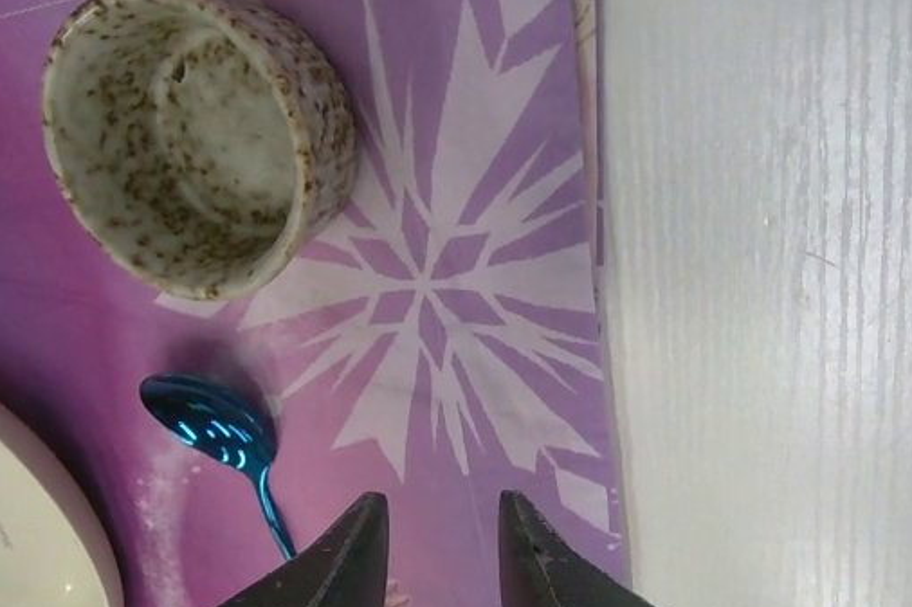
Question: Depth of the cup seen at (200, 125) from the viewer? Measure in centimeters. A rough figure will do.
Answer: 20 centimeters.

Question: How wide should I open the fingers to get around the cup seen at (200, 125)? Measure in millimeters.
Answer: 70 millimeters.

